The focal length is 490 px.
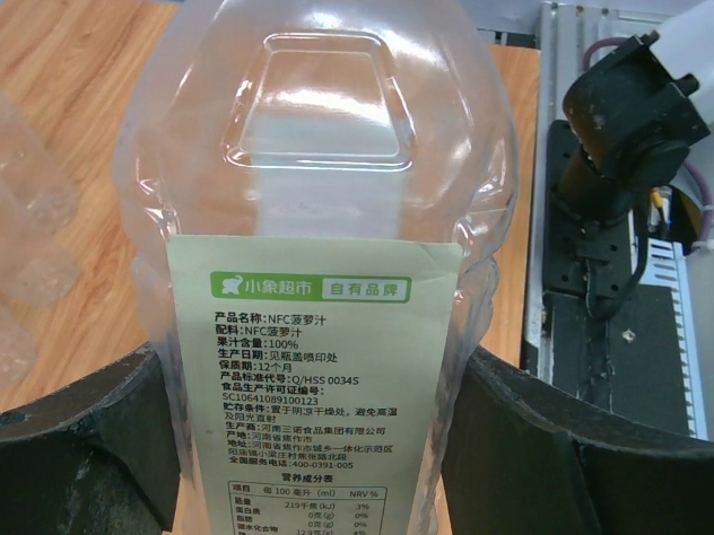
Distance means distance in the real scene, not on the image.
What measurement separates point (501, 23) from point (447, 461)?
2.156 ft

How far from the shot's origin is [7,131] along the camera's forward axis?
0.358 metres

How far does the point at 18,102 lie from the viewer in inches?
20.82

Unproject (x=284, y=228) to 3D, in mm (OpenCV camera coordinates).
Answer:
(-12, -6, 81)

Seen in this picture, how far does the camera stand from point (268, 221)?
0.263 feet

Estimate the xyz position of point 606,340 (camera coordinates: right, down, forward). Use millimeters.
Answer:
(197, 58, 402)

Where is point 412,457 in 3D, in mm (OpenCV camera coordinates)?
(12, 40, 103)

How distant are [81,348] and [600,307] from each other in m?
0.429

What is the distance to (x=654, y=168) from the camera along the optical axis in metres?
0.362

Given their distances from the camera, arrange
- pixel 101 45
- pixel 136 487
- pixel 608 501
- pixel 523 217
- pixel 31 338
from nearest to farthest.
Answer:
pixel 608 501, pixel 136 487, pixel 31 338, pixel 523 217, pixel 101 45

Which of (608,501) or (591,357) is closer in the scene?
(608,501)

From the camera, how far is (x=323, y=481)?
104mm

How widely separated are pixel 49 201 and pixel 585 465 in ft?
1.573

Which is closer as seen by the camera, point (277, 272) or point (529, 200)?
point (277, 272)

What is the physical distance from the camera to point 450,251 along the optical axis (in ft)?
0.272

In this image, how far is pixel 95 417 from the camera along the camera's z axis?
7.4 centimetres

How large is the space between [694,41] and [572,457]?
35.8cm

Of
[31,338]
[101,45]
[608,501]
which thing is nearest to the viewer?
[608,501]

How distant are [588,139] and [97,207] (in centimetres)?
43.4

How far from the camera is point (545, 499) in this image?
78 millimetres

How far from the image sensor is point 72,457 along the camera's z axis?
0.215 ft

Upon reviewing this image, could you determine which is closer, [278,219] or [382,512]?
[278,219]

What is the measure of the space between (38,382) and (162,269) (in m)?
0.376
